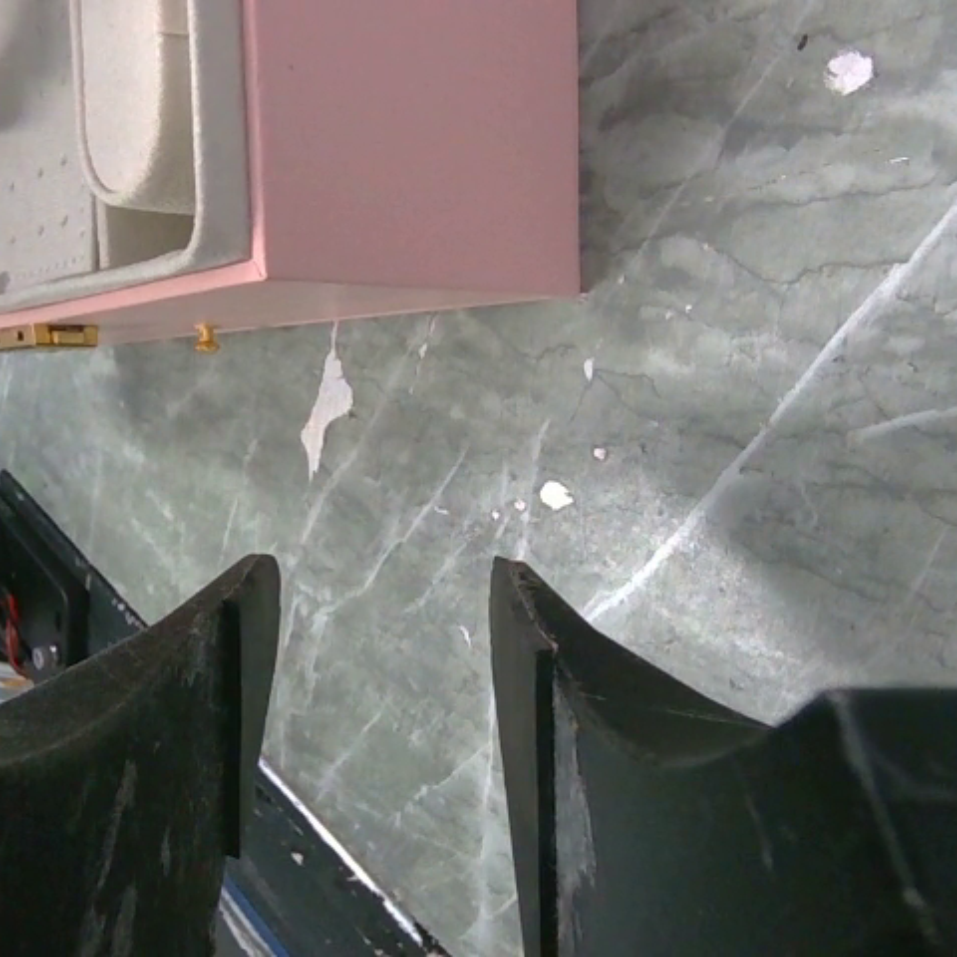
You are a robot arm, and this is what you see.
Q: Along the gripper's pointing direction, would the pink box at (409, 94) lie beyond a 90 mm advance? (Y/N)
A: N
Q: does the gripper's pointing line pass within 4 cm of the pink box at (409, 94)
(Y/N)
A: N
